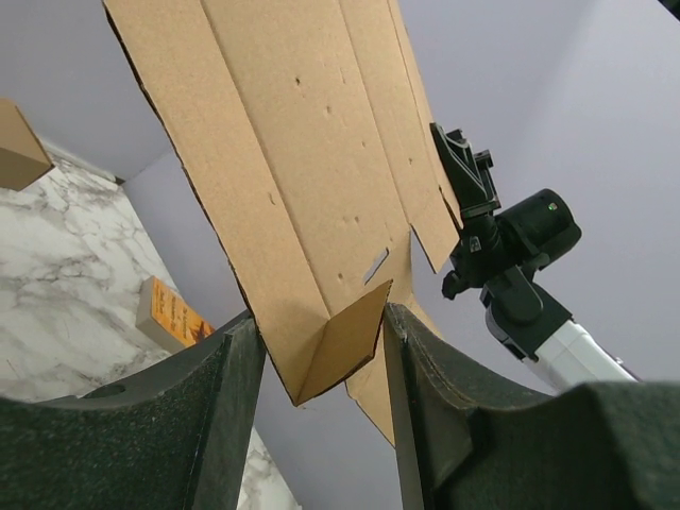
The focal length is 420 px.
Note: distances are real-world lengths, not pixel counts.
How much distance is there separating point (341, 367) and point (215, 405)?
5.1 centimetres

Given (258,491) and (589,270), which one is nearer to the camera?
(258,491)

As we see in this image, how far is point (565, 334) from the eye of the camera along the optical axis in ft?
1.270

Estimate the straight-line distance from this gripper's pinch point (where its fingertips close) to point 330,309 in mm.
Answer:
17

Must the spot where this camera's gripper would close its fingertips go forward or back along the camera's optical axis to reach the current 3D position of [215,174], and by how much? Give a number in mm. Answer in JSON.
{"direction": "back", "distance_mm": 31}

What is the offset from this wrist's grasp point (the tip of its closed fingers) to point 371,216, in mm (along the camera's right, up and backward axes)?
(20, 40, -51)

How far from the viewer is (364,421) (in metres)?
0.683

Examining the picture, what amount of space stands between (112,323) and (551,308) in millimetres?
484

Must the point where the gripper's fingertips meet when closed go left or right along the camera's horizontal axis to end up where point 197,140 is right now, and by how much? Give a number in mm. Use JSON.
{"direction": "left", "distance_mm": 33}

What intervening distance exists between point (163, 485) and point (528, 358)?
1.322 feet

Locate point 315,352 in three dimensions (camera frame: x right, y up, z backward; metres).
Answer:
(-0.011, -0.034, -0.155)

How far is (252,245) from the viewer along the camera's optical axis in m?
0.129

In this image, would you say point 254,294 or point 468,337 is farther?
point 468,337

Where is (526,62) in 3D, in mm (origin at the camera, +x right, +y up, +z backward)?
(314, 341, -709)

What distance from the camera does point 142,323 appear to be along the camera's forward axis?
21.03 inches

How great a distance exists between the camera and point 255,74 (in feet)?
0.451

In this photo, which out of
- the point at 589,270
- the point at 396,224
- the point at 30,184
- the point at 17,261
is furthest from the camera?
the point at 589,270

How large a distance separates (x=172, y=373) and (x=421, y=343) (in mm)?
57

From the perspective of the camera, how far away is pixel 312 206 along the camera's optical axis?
0.524 ft

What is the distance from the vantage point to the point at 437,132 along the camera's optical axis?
1.030 feet

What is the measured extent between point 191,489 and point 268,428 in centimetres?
66.3

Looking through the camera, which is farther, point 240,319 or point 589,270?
point 589,270

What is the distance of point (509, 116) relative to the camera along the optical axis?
703 millimetres

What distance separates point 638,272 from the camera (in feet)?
2.130

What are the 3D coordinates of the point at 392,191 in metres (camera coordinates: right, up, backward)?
(0.026, 0.037, -0.222)

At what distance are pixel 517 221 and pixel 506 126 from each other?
35.1cm

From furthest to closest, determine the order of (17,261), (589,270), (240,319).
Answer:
1. (589,270)
2. (17,261)
3. (240,319)
